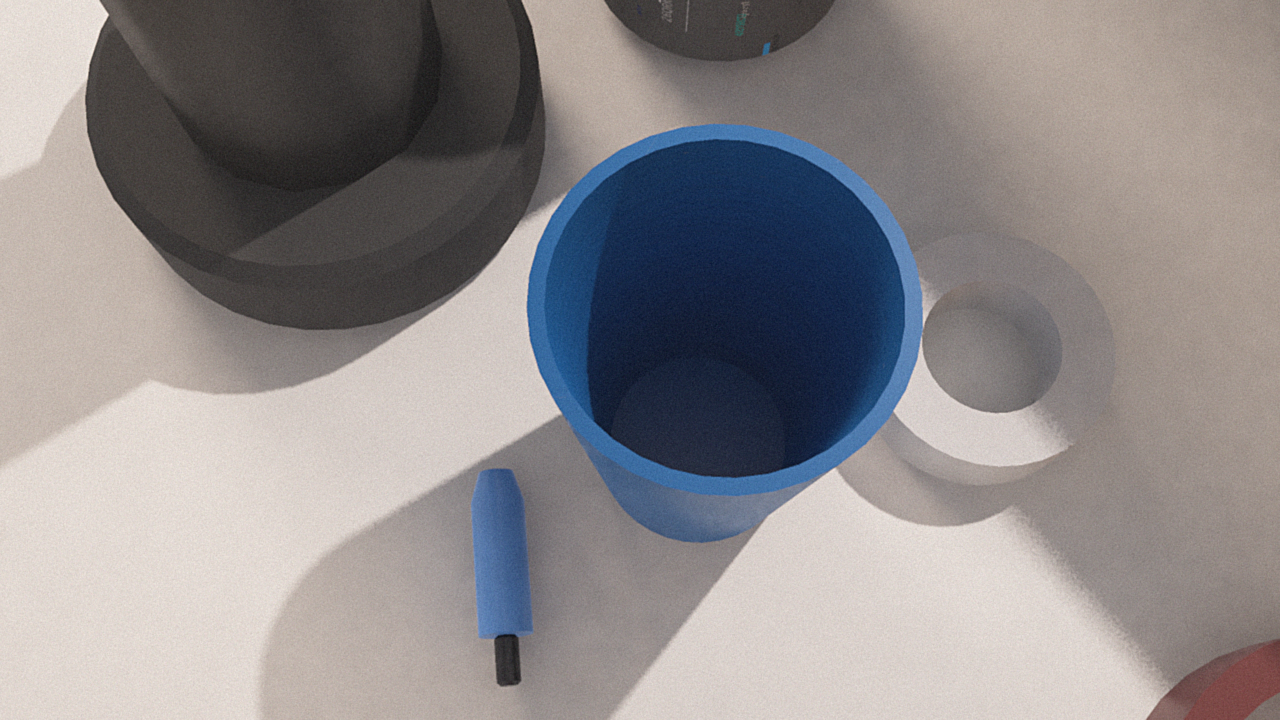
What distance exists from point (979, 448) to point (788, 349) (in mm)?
48

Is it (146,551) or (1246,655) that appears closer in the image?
(1246,655)

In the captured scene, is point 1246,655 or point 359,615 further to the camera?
point 359,615

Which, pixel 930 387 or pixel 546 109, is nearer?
pixel 930 387

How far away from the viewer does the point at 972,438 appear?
298 millimetres

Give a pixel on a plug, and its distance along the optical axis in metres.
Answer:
[501, 569], 0.295 metres

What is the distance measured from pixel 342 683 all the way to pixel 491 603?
3.9cm

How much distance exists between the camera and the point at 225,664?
30.0cm

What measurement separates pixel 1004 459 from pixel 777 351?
2.19 inches

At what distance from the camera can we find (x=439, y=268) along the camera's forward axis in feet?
1.010

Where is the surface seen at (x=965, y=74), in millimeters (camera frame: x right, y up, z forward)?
(85, 74, 348)

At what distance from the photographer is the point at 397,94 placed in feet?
0.926

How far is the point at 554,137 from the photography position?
13.44 inches

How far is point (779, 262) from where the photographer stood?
0.877 feet

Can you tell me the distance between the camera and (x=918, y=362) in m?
0.303

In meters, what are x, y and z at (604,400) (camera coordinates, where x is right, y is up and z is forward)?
(-0.008, -0.009, 0.298)

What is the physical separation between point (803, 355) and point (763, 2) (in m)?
0.090

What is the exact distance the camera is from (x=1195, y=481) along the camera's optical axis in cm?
31.5
